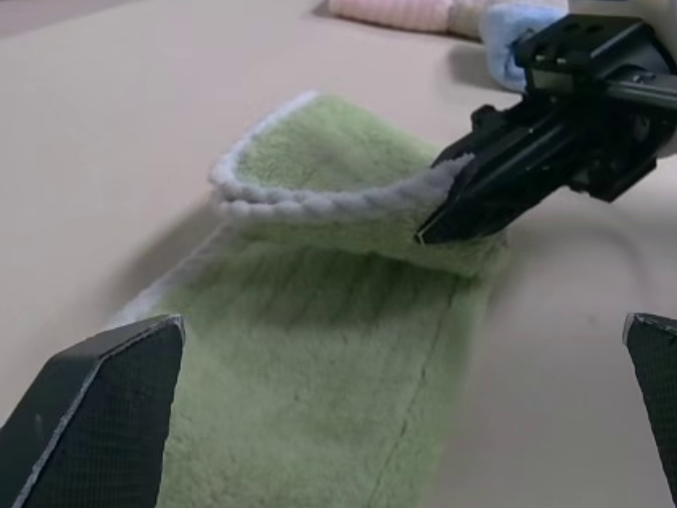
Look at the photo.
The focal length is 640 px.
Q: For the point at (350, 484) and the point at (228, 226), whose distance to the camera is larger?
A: The point at (228, 226).
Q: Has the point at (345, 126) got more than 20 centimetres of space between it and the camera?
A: Yes.
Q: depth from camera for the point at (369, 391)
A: Approximately 20.3 centimetres.
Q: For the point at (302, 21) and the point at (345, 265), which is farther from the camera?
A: The point at (302, 21).
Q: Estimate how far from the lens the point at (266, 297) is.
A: Approximately 23.4 centimetres.
